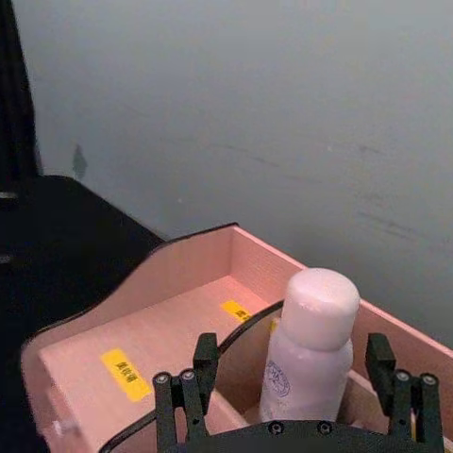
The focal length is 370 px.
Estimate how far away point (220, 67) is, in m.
0.42
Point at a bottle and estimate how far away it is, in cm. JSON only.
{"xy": [310, 354], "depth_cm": 17.4}
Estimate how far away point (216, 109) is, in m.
0.45
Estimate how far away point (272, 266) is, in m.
0.32
